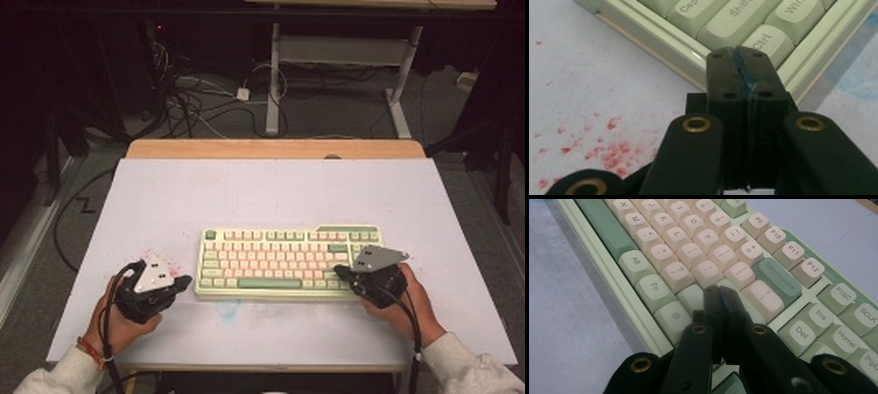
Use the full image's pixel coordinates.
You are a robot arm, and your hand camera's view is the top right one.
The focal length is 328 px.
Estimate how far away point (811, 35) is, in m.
0.140
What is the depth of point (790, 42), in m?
0.136
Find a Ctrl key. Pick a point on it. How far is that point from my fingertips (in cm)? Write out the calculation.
Where the fingertips would meet: pixel (731, 82), depth ≈ 10.8 cm
Ctrl key: pixel (767, 42), depth ≈ 13.3 cm
Ahead = object depth − fingertip depth = 13.3 − 10.8 = 2.5 cm
Right of the fingertips ≈ 1.6 cm
Down from the fingertips ≈ -1.7 cm
Distance = √(ahead² + right² + down²) = √(2.5² + 1.6² + (-1.7)²) = 3.4 cm
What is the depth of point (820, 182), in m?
0.061
